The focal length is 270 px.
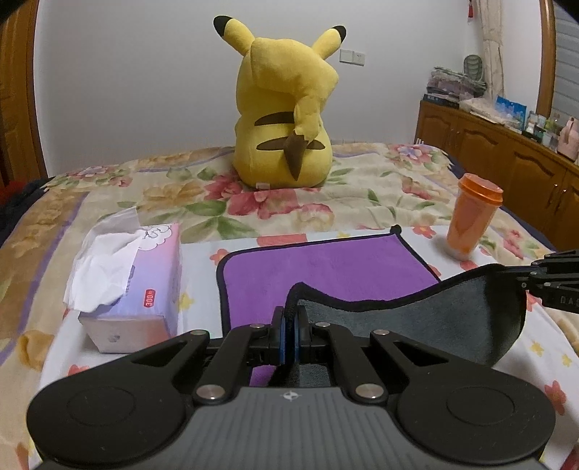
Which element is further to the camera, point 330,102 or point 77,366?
point 330,102

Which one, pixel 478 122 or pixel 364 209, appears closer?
pixel 364 209

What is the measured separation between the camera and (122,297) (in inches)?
7.96

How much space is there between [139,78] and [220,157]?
3.174 ft

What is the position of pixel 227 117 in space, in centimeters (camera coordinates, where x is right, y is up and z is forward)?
(-36.1, 73.9, 134.5)

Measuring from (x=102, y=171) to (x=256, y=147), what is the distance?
0.487m

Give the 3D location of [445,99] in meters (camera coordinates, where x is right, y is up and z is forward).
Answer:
(1.000, 0.986, 1.344)

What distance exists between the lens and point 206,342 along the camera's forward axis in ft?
0.297

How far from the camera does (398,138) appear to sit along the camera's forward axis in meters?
1.710

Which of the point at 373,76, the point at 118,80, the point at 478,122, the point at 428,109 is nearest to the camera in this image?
the point at 118,80

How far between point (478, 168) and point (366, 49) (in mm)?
978

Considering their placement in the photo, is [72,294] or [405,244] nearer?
[72,294]

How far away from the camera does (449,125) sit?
4.462ft

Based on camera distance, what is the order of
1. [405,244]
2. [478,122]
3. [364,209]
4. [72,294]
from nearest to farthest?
[72,294] < [405,244] < [364,209] < [478,122]

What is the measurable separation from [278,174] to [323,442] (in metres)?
0.546

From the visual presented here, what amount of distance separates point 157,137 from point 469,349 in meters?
1.608

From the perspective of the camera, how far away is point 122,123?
3.829 ft

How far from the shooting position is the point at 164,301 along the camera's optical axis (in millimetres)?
214

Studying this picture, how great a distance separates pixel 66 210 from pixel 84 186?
132 millimetres

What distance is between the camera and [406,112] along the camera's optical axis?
62.66 inches

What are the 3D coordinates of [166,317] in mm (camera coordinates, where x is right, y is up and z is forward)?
(-107, -57, 206)

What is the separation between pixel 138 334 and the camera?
20.4 cm

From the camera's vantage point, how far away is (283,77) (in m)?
0.446
